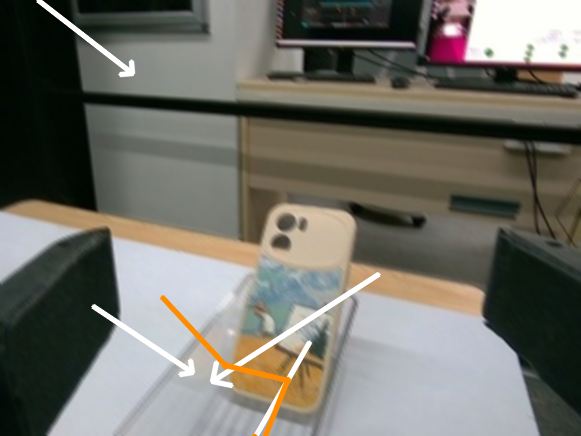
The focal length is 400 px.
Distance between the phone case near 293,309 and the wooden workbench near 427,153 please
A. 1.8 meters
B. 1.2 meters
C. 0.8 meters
B
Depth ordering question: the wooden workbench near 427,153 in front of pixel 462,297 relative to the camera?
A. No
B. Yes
A
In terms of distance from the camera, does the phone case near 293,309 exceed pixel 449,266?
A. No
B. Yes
A
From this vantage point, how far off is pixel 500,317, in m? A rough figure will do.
0.1 meters
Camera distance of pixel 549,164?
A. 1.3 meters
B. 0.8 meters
A
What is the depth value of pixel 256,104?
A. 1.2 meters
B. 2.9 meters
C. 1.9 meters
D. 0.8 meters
A
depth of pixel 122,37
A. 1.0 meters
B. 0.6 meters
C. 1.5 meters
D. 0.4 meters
C
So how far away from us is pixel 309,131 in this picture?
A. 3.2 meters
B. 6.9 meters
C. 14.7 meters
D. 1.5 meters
D
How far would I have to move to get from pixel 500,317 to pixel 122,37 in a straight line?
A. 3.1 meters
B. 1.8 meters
B
